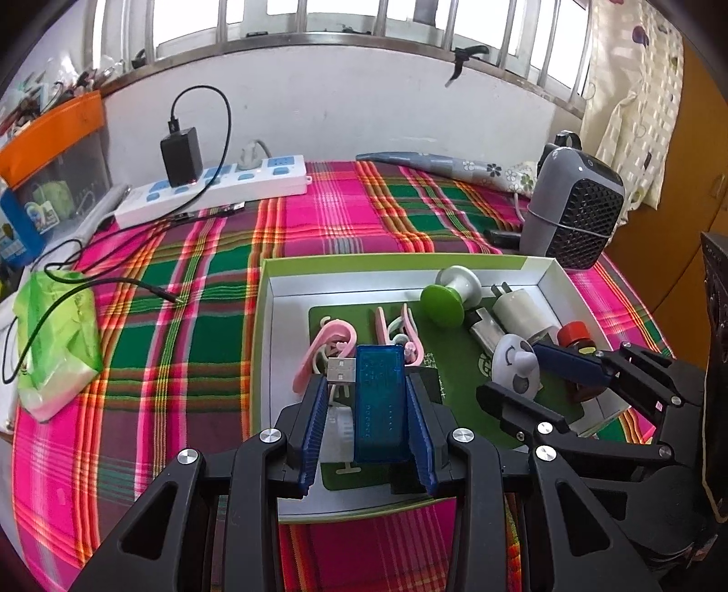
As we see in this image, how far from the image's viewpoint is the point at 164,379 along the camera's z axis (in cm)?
14.1

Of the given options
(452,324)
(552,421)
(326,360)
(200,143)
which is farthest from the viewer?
(200,143)

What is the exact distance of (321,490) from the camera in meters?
0.116

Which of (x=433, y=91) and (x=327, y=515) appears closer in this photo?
(x=327, y=515)

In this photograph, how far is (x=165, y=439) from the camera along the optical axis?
119 millimetres

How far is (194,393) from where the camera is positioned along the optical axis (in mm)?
140

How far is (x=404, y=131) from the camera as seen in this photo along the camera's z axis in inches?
18.33

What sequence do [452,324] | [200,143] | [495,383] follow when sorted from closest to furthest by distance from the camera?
1. [495,383]
2. [452,324]
3. [200,143]

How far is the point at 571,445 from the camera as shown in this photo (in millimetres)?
76

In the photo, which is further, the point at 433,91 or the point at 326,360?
the point at 433,91

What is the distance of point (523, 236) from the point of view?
0.769ft

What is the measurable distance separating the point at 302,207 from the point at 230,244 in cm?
8.9

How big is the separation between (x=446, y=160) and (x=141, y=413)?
43.9 cm

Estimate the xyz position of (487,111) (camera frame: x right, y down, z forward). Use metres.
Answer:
(0.268, -0.424, 0.446)

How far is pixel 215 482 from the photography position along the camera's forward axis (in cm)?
6.1

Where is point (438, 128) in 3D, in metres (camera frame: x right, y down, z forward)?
(0.155, -0.368, 0.469)

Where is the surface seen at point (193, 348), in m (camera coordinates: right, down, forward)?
(-0.110, 0.025, 0.159)

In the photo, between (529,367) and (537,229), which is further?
(537,229)

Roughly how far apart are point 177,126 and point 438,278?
331 mm

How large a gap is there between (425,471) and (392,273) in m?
0.139

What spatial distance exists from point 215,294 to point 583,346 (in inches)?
10.64

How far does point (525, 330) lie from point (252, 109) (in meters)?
0.510

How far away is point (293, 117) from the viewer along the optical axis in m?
0.401
